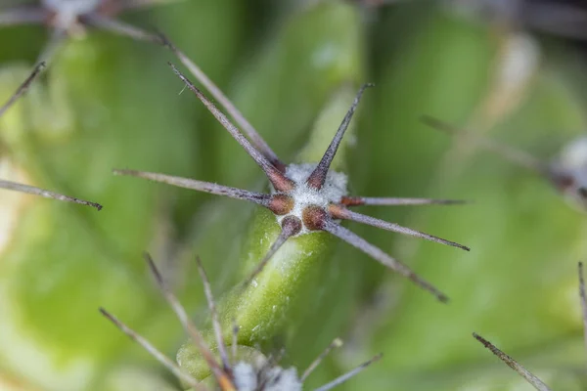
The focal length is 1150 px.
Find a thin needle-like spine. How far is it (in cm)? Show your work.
Position in the image: (201, 187)
Opposite edges: (112, 171), (269, 198)
Span in pixels = sqrt((269 - 112)^2 + (198 - 171)^2) = 159 px
Actual span ≈ 1.0 cm
Depth = focal length * actual span / span in pixels = 1150 * 1.0 / 159 = 7.2 cm
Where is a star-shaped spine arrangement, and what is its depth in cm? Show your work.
Position in the image: (299, 186)
Opposite edges: (161, 39), (446, 297)
Span in pixels = sqrt((446 - 161)^2 + (297 - 39)^2) = 384 px
Actual span ≈ 2.5 cm
Depth = focal length * actual span / span in pixels = 1150 * 2.5 / 384 = 7.5 cm
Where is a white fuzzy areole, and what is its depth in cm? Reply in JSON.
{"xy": [310, 194], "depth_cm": 7.5}
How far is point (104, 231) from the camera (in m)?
0.096
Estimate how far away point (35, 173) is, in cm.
8.8
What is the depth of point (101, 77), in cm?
9.4
